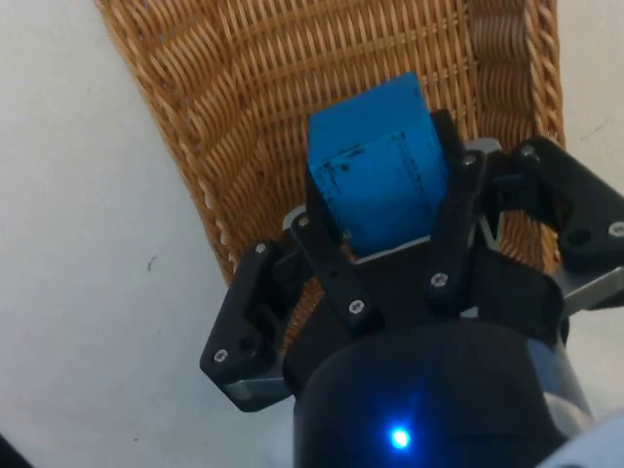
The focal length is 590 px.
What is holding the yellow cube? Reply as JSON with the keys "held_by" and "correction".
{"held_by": "a black robot gripper", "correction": "The cube is blue, not yellow."}
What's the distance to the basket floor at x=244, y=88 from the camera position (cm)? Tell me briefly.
Estimated at 32.6 cm.
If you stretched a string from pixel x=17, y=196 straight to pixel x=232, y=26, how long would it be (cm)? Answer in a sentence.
That's roughly 19.4 cm.
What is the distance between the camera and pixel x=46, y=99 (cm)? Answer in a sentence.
The depth is 35.3 cm.
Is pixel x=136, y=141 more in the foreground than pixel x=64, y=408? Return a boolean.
True
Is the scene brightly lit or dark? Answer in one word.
Bright
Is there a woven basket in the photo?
Yes, there is a brown woven basket in the photo.
